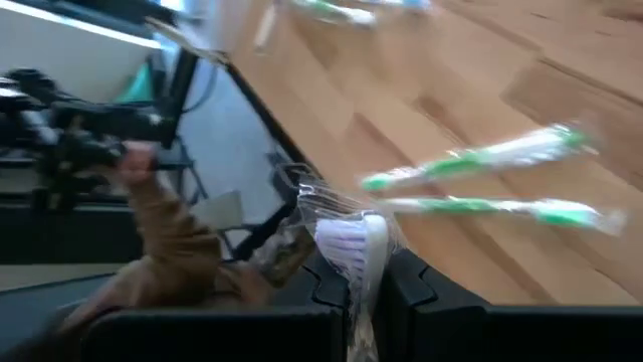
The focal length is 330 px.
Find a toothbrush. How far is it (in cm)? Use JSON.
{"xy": [557, 141], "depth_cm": 23.1}
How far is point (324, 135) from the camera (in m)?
0.402
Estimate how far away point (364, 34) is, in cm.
35.8
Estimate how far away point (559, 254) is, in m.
0.231
